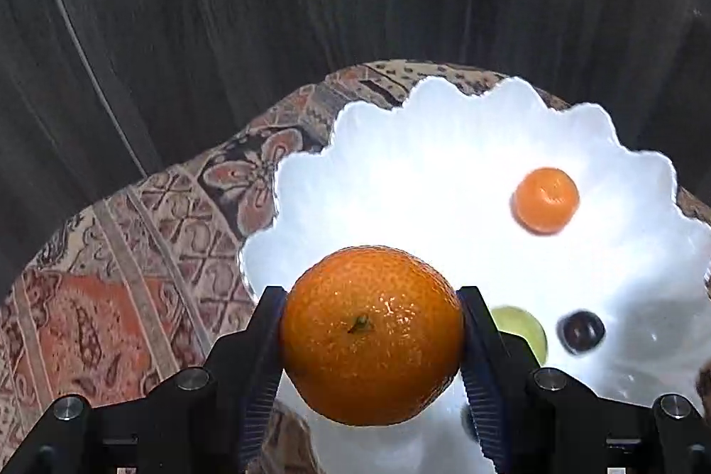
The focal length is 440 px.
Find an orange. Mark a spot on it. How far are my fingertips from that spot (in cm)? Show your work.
Where the fingertips would meet: pixel (370, 299), depth ≈ 13.1 cm
Orange: pixel (369, 323), depth ≈ 9.0 cm
Ahead = object depth − fingertip depth = 9.0 − 13.1 = -4.1 cm
Right of the fingertips ≈ 0.0 cm
Down from the fingertips ≈ -0.5 cm
Total distance = √(ahead² + right² + down²) = √((-4.1)² + 0.0² + (-0.5)²) = 4.1 cm
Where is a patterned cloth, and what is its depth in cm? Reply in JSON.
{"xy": [133, 291], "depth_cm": 27.5}
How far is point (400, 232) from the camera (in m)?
0.296
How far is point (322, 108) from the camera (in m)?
0.390
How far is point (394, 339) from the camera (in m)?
0.090
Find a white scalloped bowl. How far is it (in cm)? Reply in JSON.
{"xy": [424, 176], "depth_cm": 30.8}
